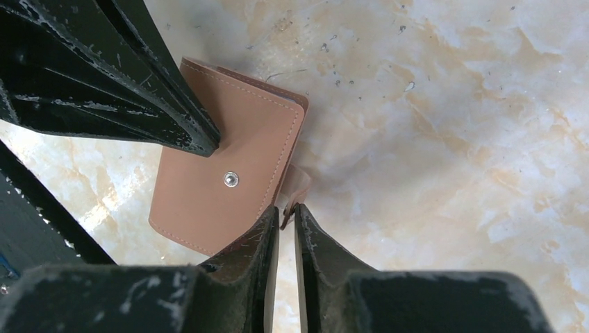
Operator: If the gripper moves 0.71 inches in the direction it points, is it still short of the strap, or not? (yes/no)
Robot: yes
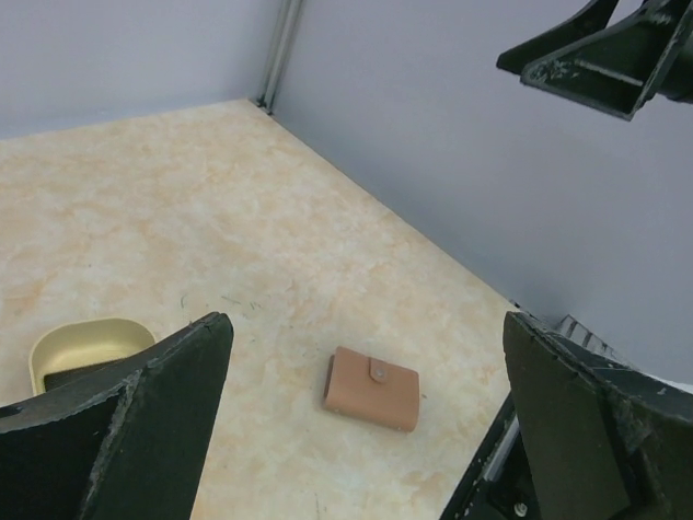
Operator: If the gripper moves 3 inches in the direction it points, is it still short of the card holder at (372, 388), or not? (yes/no)
Robot: yes
